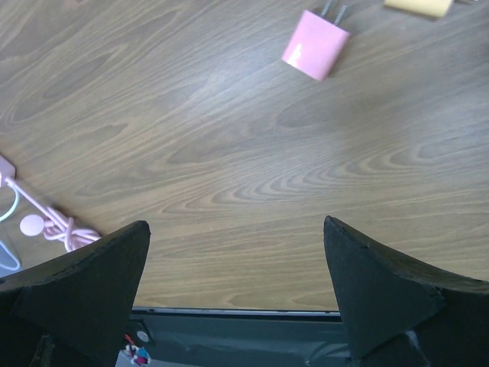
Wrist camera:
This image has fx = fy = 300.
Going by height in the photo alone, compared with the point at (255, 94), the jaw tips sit lower.
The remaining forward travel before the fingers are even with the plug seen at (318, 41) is 15.8cm.
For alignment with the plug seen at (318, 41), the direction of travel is right.
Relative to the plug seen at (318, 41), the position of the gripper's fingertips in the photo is lower.
